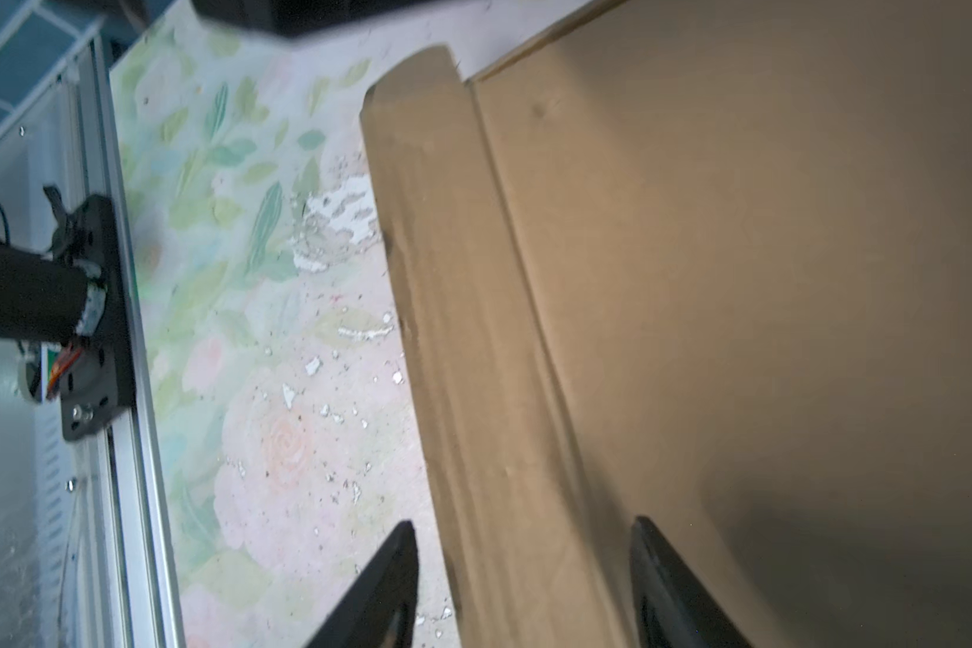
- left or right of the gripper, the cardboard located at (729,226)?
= right
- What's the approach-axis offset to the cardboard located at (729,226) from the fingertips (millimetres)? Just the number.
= 66
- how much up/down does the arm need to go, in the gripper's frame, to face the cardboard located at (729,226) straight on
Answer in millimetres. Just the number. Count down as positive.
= -52
